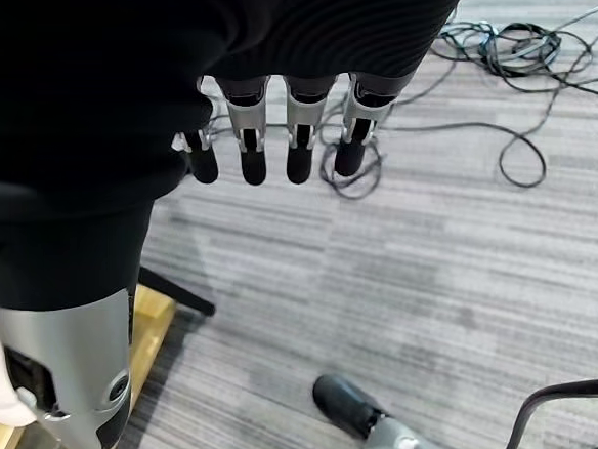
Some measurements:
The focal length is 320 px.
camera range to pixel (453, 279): 63.3 cm
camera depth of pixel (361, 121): 14.5 cm
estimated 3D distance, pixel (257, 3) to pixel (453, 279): 66.5 cm
